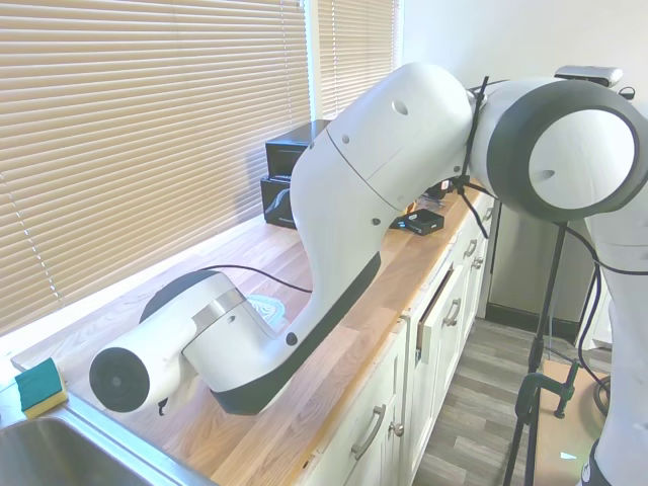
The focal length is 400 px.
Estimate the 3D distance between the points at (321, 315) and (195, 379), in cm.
34.5
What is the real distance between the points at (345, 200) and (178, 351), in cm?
25.0
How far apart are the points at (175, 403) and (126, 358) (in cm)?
21.0
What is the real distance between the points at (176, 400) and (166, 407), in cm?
2.2
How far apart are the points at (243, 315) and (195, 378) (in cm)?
24.6
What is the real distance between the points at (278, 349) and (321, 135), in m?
0.224
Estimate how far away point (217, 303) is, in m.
0.445
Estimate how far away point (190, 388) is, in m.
0.624
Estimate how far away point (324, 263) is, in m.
0.370
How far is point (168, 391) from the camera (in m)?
0.442
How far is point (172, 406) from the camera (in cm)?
57.9
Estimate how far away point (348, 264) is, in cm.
36.8
